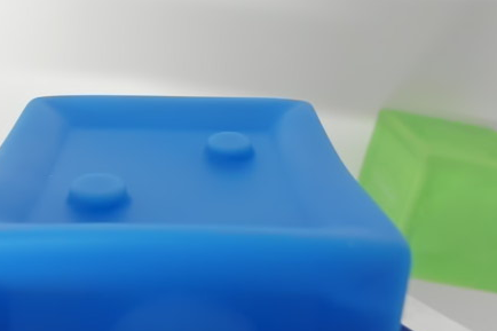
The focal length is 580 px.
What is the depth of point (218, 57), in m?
0.260
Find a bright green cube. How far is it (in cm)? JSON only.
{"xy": [455, 184], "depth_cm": 22.3}
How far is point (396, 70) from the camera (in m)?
0.261
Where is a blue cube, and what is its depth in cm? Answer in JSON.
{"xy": [101, 275], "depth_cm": 6.9}
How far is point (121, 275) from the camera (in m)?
0.069
